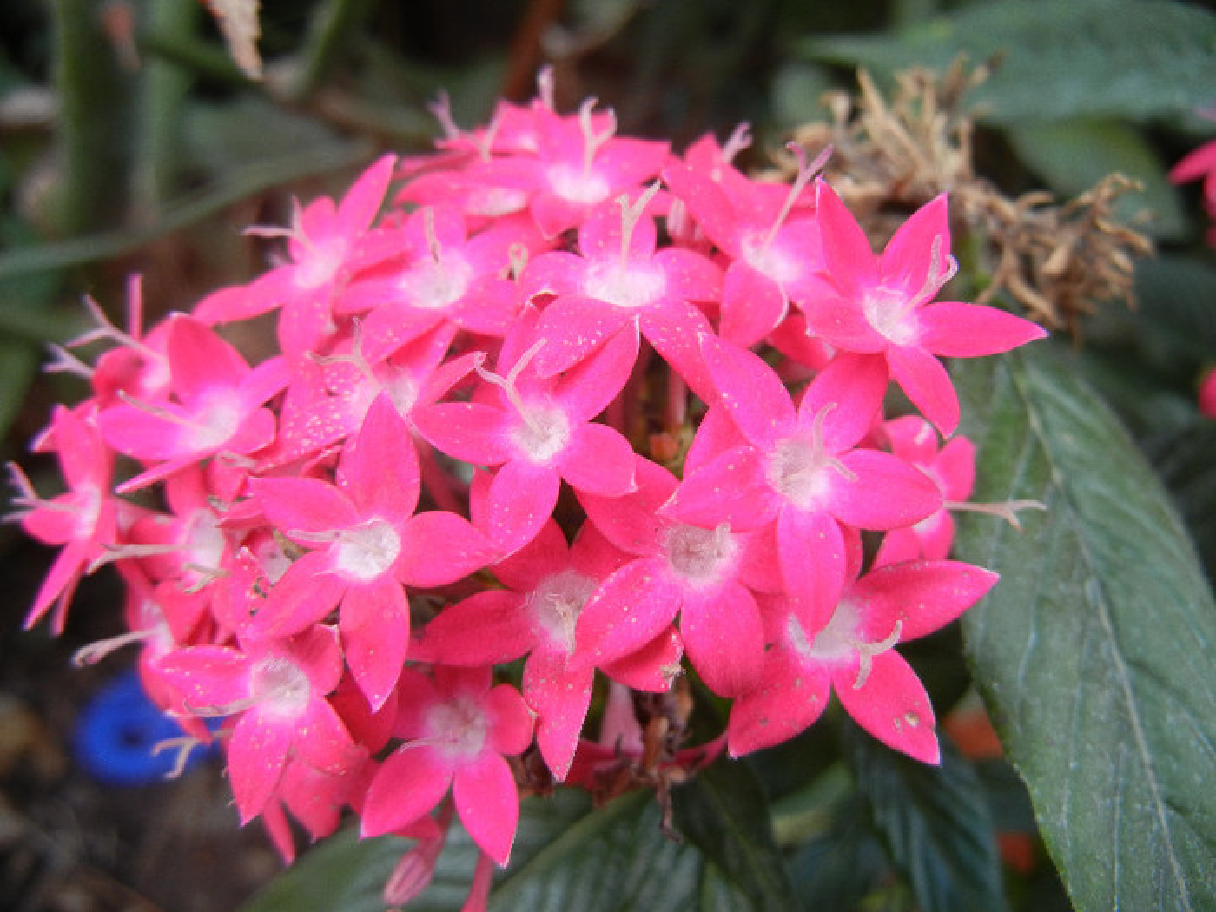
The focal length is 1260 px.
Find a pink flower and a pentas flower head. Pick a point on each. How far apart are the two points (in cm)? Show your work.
Pink flower: at (363, 549), depth ≈ 7.7 cm
Pentas flower head: at (525, 485), depth ≈ 7.5 cm
Difference in the image plane ≈ 1.1 cm
Depth difference = 7.7 − 7.5 = 0.2 cm
Total distance = √(difference in the image plane² + depth difference²) = √(1.1² + 0.2²) = 1.1 cm
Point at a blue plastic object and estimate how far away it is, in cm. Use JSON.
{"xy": [125, 735], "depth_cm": 18.4}
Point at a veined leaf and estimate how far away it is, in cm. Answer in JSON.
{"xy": [334, 876], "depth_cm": 10.8}
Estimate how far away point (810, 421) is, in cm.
7.7
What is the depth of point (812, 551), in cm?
7.3
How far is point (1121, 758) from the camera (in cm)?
8.8
